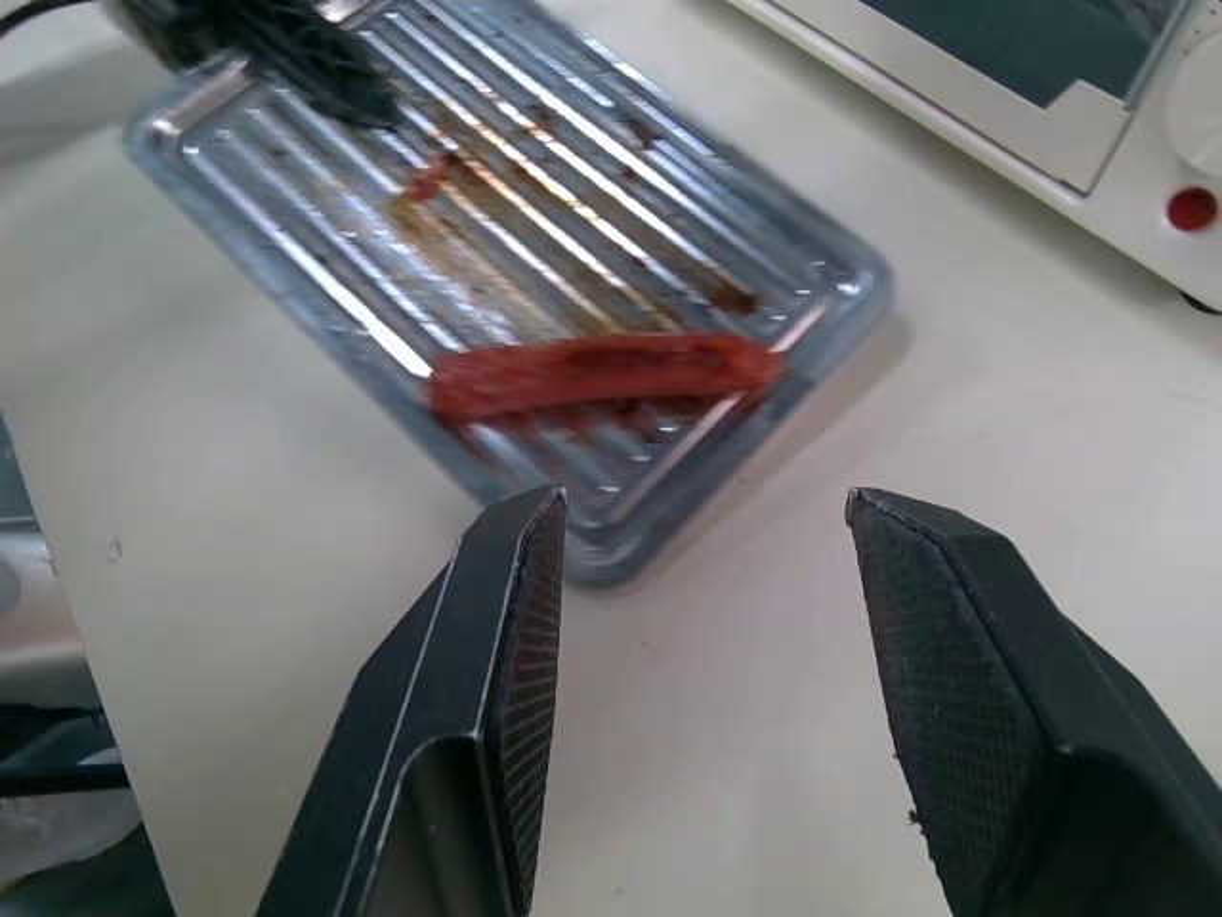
Query: From where this photo was taken, how far away is the sausage in centimetres? Number only.
Result: 22.9
Query: How wide is the sausage where the fingers would close on it in centimetres? Number only.
Result: 2.0
Query: how long the sausage in real life
Give it in centimetres. Number only.
Result: 11.0
